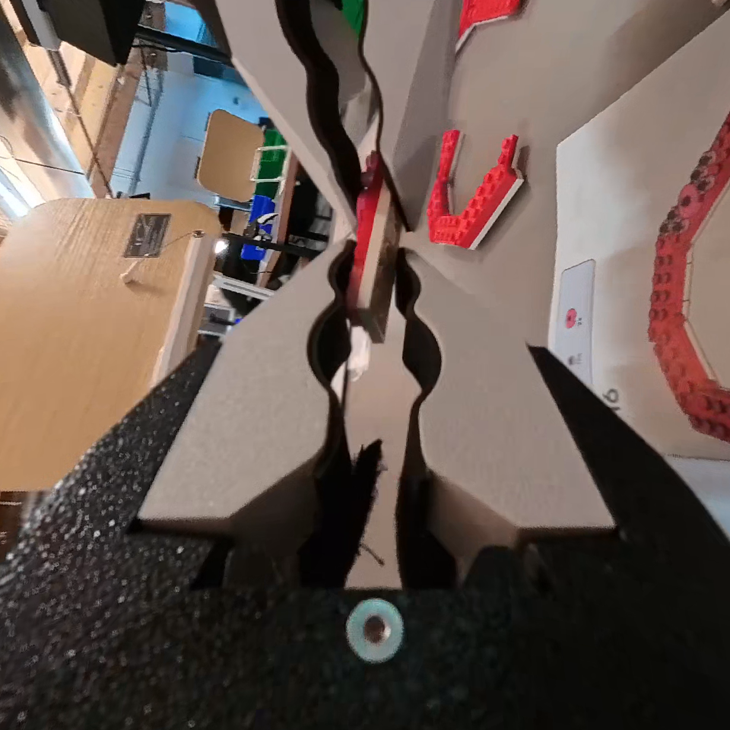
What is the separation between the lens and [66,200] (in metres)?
0.562

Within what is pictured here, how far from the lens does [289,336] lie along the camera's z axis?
0.097 meters

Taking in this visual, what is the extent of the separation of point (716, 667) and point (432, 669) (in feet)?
0.101

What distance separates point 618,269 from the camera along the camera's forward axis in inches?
6.07

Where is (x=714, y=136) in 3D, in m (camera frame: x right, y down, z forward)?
(0.099, -0.066, 0.126)

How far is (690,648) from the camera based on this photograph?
5.7 cm

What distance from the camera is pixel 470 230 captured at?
0.237 meters

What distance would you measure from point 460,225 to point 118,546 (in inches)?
8.78

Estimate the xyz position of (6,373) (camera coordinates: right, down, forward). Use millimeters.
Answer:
(-338, 0, 458)

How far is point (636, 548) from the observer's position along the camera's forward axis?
2.56 inches

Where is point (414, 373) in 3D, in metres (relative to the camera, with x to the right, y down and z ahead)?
(0.011, 0.000, 0.109)

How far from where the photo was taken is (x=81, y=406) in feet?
1.462

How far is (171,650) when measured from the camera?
5.3cm

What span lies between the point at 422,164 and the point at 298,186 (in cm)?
188.9

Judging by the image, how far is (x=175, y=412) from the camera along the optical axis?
3.23 inches
